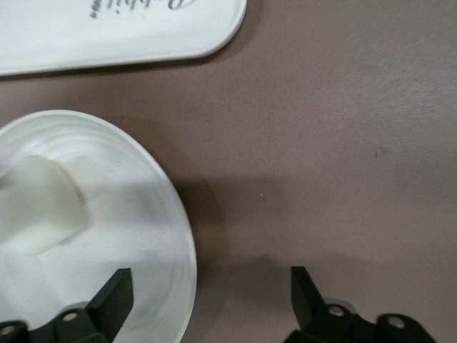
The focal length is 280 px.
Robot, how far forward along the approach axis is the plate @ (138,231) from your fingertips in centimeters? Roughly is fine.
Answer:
3
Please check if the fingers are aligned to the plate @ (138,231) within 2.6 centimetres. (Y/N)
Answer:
N
